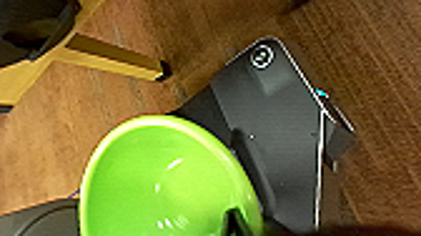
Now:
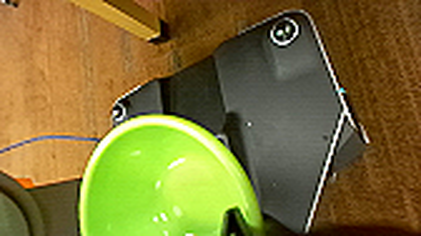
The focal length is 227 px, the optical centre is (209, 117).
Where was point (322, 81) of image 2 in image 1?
[300, 90]
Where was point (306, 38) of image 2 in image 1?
[281, 59]
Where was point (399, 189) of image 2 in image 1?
[403, 165]
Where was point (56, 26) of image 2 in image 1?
[72, 83]
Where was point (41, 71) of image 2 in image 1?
[65, 125]
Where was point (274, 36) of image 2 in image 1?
[254, 61]
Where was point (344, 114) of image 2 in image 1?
[323, 112]
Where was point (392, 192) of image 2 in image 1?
[397, 169]
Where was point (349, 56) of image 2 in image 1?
[328, 58]
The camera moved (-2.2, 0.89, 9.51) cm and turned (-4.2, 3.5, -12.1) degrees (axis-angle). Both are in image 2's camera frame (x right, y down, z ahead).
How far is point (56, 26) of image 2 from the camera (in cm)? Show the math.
In image 1: (72, 83)
Lens distortion: small
Corrected for the turn = (72, 83) rotated by (4.2, -3.5, 12.1) degrees = (62, 33)
Disparity in y = 33 - 26 = 7 px, too small to triangulate
Estimated depth ≈ 147.7 cm
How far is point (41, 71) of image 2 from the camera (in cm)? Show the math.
In image 1: (65, 125)
Lens distortion: small
Corrected for the turn = (65, 125) rotated by (4.2, -3.5, 12.1) degrees = (47, 75)
Disparity in x = 47 - 41 = 6 px, too small to triangulate
Estimated depth ≈ 155.5 cm
